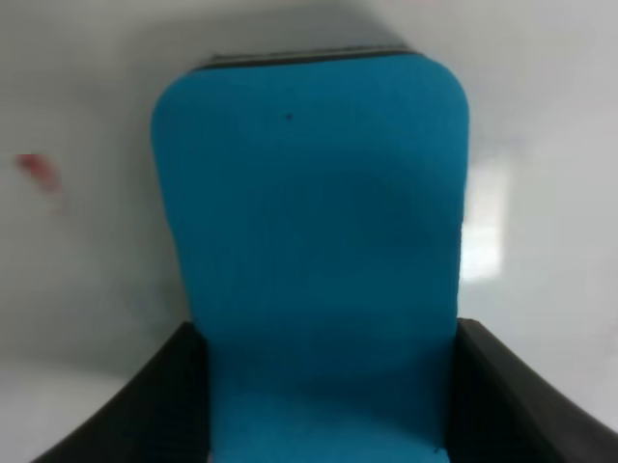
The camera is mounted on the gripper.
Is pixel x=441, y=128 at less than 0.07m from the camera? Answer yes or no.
no
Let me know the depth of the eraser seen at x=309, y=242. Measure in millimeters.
Its depth is about 109mm.
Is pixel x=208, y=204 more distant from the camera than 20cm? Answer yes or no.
no
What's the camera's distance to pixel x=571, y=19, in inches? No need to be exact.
About 4in.
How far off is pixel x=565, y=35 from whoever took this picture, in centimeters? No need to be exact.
It's 11cm away.
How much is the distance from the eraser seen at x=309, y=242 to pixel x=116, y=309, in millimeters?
44mm or so.
